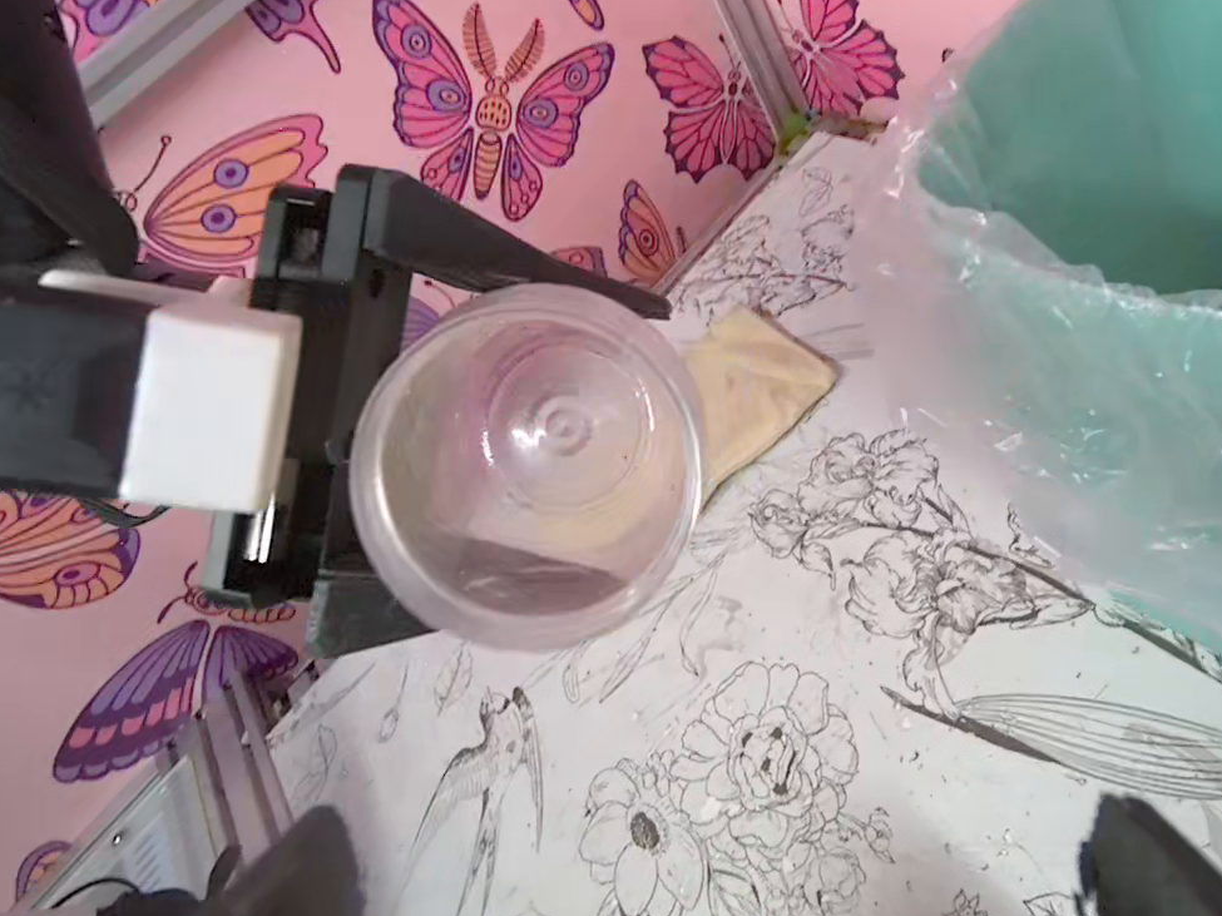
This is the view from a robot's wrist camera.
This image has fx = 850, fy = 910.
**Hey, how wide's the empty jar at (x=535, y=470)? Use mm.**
about 67 mm

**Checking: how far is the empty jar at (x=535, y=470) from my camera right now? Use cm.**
about 17.6 cm

